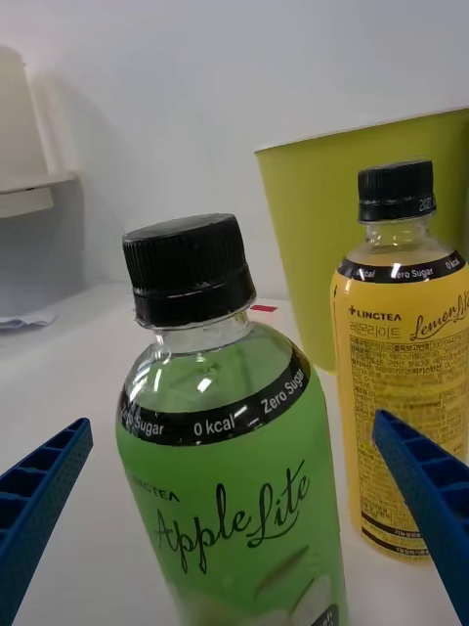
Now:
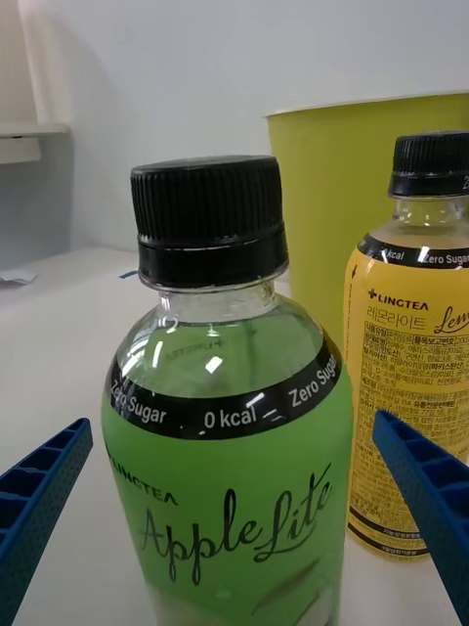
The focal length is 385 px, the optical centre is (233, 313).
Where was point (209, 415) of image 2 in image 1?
[197, 425]
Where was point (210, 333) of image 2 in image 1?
[198, 359]
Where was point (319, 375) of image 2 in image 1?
[286, 386]
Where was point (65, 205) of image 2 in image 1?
[78, 247]
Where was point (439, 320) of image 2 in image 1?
[412, 328]
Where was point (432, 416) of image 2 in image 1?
[421, 416]
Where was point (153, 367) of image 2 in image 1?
[155, 391]
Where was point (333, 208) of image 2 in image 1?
[324, 230]
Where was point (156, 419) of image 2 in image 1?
[157, 432]
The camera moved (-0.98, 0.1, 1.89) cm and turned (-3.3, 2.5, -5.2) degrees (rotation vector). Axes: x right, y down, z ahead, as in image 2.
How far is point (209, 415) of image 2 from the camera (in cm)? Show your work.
Match in image 1: (197, 425)
Lens distortion: small
Corrected for the turn = (197, 425) rotated by (3.3, -2.5, 5.2) degrees = (172, 397)
Disparity in x = 172 - 209 = -37 px
Pixels from centre = 172 - 233 = -61 px
Depth = (focal length * move right - pixels from centre * move ahead) / disparity = (385 * (-0.98) - (-61) * 1.89) / (-37) = (-377.3 - (-115.29)) / (-37) = -262.01 / (-37) = 7.1 cm
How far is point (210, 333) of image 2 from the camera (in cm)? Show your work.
Match in image 1: (198, 359)
Lens distortion: small
Corrected for the turn = (198, 359) rotated by (3.3, -2.5, 5.2) degrees = (178, 333)
Disparity in x = 178 - 210 = -32 px
Pixels from centre = 178 - 233 = -55 px
Depth = (focal length * move right - pixels from centre * move ahead) / disparity = (385 * (-0.98) - (-55) * 1.89) / (-32) = (-377.3 - (-103.95)) / (-32) = -273.35 / (-32) = 8.5 cm
